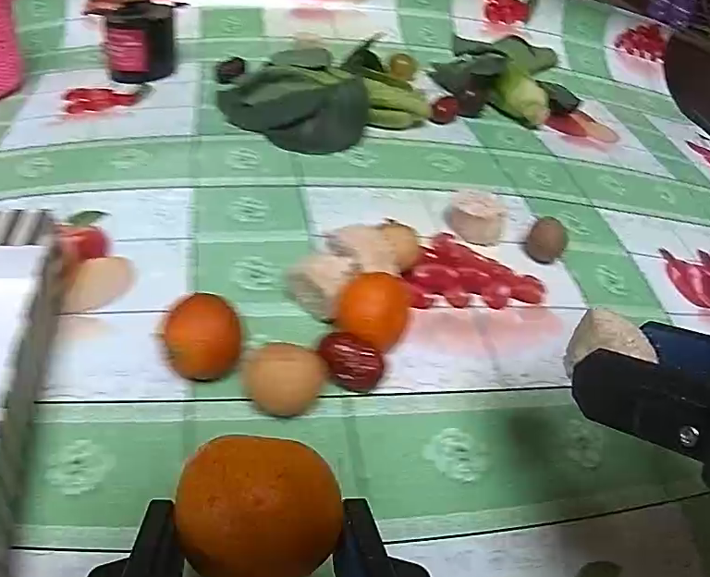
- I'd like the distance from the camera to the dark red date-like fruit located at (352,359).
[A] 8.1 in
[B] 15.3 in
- [A] 8.1 in
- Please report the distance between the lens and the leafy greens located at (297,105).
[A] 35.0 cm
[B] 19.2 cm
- [A] 35.0 cm
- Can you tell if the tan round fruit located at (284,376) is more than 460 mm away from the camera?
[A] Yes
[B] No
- [B] No
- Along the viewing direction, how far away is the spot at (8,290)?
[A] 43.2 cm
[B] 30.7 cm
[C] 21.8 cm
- [C] 21.8 cm
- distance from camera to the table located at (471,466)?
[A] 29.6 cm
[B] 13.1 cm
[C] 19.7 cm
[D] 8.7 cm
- [C] 19.7 cm
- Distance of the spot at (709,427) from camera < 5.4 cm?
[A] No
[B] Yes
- [A] No
